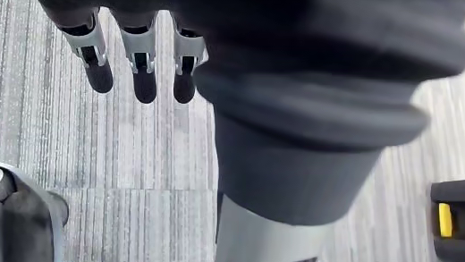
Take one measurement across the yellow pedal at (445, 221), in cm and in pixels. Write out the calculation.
True size ≈ 13.4 cm
Edges: (443, 203), (447, 237)
Size in the image = √((447 - 443)² + (237 - 203)²) = 34 px
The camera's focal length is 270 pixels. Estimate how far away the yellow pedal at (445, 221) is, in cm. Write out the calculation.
Depth = focal length · true size / size in the image = 270 · 13.4 / 34 = 106.4 cm
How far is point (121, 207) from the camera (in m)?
0.452
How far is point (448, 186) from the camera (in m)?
1.064
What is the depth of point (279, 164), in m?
0.067
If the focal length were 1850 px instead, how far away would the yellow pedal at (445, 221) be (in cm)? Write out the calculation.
Depth = focal length · true size / size in the image = 1850 · 13.4 / 34 = 729.1 cm
